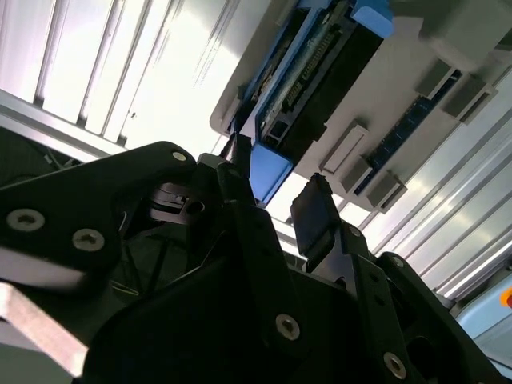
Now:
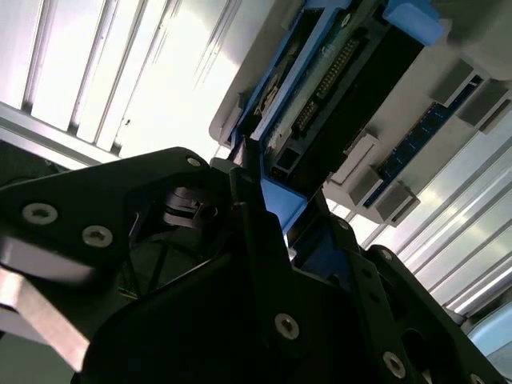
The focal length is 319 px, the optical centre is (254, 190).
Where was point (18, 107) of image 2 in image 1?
[31, 101]
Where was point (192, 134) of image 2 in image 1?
[193, 126]
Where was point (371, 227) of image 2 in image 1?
[362, 215]
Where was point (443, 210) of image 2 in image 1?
[430, 198]
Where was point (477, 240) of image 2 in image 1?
[462, 227]
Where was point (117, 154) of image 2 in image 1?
[123, 146]
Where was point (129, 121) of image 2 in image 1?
[134, 114]
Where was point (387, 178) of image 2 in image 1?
[376, 166]
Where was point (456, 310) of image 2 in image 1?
[445, 294]
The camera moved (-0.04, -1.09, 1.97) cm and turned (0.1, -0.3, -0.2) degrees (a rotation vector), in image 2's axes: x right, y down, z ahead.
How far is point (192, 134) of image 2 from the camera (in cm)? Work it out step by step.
In image 1: (193, 126)
Lens distortion: small
Without the rotation = (193, 126) rotated by (-0.1, 0.3, 0.2) degrees = (195, 126)
Parallax in y = 126 - 134 = -8 px, too small to triangulate
Depth ≈ 29.0 cm
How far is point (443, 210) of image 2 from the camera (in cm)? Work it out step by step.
In image 1: (430, 198)
Lens distortion: small
Without the rotation = (430, 198) rotated by (-0.1, 0.3, 0.2) degrees = (432, 199)
Parallax in x = 432 - 443 = -11 px
Pixels from centre = 432 - 254 = 178 px
Depth = (focal length * move right - pixels from centre * move ahead) / parallax = (319 * (-0.04) - 178 * 1.97) / (-11) = (-12.76 - 350.66) / (-11) = -363.42 / (-11) = 33.0 cm
